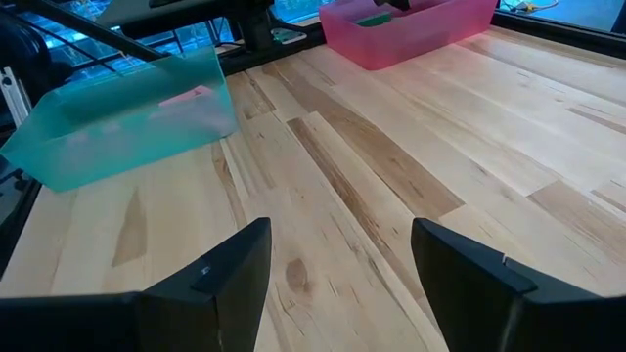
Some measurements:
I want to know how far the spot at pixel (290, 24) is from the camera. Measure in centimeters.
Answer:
62.5
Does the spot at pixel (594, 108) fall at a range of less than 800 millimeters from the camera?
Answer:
yes
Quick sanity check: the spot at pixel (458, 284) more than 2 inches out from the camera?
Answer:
yes
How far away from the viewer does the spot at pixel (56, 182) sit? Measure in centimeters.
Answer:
37.2
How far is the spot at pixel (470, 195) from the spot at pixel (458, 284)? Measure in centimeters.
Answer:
21.9
